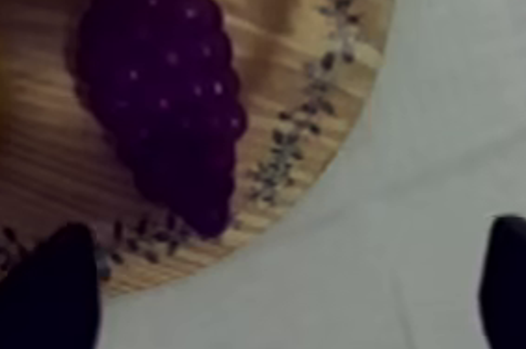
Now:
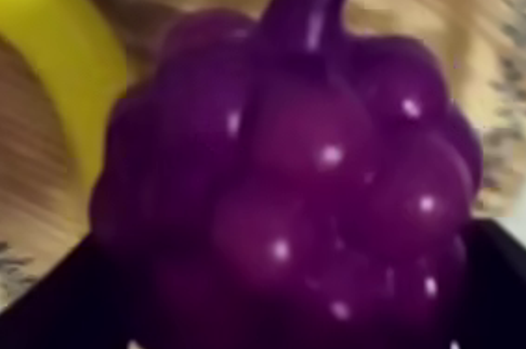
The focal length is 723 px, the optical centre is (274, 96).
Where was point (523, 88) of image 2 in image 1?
[352, 13]
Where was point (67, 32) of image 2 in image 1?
out of view
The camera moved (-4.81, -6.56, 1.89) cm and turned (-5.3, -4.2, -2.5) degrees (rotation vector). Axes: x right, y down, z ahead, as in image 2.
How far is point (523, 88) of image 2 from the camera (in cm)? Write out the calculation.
In image 1: (352, 13)
Lens distortion: too large to triangulate
Depth by eye ≈ 31.9 cm
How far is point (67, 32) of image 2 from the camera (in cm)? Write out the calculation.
In image 1: out of view, so can't triangulate
Depth by eye ≈ 25.8 cm
